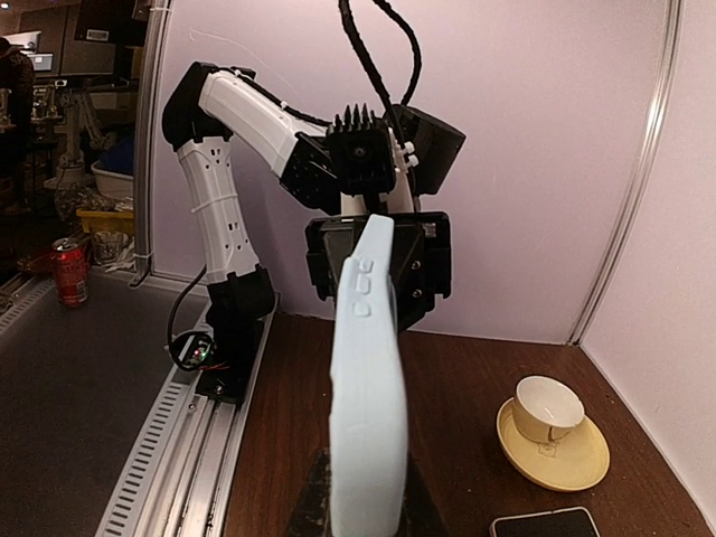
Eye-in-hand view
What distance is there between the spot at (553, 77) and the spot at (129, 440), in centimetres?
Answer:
about 89.9 cm
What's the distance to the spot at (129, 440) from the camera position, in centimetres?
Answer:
about 36.6 cm
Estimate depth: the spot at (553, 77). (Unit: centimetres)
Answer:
about 60.7 cm
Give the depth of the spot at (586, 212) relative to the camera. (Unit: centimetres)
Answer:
about 72.7 cm
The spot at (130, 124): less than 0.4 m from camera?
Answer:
no
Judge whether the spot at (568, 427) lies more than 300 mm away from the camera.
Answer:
yes
